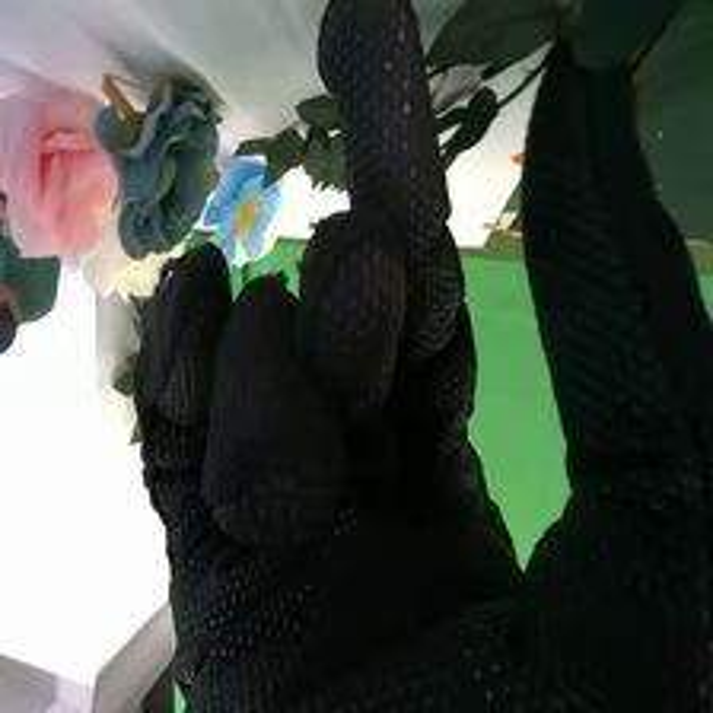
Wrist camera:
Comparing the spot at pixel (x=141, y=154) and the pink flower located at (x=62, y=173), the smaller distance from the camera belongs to the spot at pixel (x=141, y=154).
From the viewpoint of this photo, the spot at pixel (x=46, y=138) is twelve centimetres away.
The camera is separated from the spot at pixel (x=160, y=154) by eleven centimetres.
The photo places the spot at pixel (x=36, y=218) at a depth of twelve centimetres.
